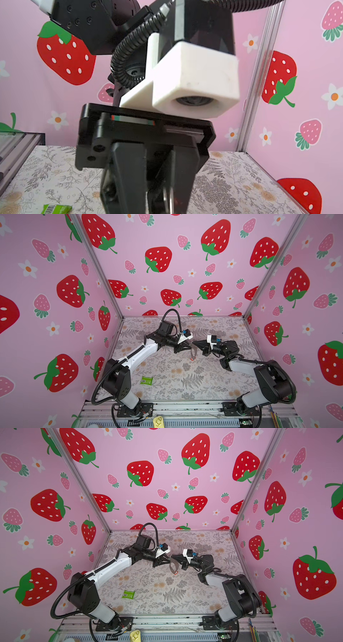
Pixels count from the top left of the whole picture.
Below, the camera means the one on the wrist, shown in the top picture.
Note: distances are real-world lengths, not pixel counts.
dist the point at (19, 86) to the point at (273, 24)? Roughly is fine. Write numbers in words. eighty-six centimetres
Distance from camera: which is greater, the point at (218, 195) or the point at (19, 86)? the point at (19, 86)
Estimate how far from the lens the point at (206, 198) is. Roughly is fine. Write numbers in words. fifty-five centimetres
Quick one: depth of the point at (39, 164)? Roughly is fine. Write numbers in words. fifty-seven centimetres
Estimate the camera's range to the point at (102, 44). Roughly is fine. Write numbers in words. twenty centimetres
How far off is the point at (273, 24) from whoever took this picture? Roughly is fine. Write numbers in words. seventy-five centimetres
